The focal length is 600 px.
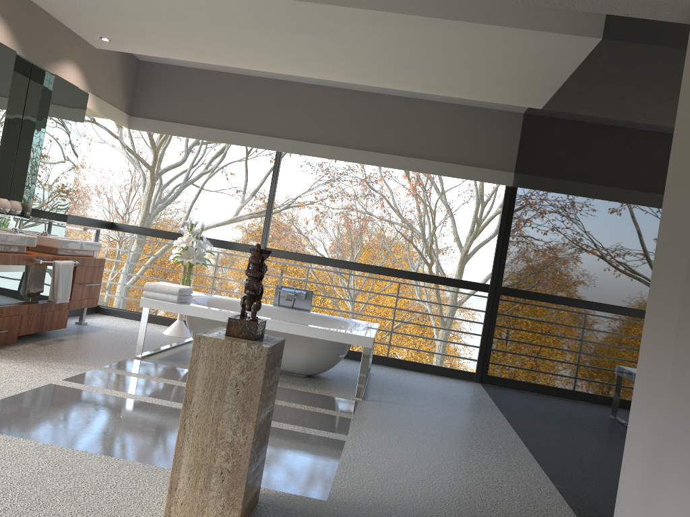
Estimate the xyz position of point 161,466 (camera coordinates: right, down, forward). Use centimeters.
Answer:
(-84, 98, 272)

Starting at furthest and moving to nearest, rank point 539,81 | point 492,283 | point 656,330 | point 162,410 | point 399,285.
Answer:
point 399,285
point 492,283
point 539,81
point 162,410
point 656,330

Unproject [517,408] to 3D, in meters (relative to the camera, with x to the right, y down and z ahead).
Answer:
(1.33, 1.20, 4.60)

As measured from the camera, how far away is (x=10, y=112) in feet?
17.2

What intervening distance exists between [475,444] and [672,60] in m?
2.58

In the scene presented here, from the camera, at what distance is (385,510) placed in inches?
104

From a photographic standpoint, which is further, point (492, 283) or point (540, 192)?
point (492, 283)

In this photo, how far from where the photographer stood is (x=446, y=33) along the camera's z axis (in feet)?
14.0

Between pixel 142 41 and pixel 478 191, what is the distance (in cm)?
1542

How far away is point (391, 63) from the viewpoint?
16.6ft

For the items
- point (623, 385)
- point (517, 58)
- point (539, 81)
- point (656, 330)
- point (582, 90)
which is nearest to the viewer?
point (656, 330)

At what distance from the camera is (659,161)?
2.67 metres

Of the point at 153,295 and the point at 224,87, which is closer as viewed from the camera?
the point at 153,295

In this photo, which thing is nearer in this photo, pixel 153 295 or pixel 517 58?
pixel 517 58

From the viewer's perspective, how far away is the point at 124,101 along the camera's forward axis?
267 inches

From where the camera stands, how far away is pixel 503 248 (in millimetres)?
6469

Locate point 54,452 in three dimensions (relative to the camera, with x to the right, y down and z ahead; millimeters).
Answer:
(-1308, 898, 2688)

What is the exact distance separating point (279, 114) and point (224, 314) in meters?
2.85

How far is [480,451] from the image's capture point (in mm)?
3847

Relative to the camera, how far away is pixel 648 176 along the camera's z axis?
2763 millimetres

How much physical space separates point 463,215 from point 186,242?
13.4 feet

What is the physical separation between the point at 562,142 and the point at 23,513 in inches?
161

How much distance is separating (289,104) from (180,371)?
3.42 meters
